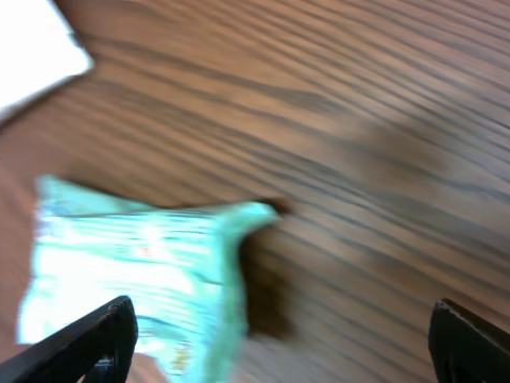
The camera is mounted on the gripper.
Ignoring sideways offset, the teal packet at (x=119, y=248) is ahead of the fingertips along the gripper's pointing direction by two inches.
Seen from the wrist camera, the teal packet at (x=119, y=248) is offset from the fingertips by three inches left.
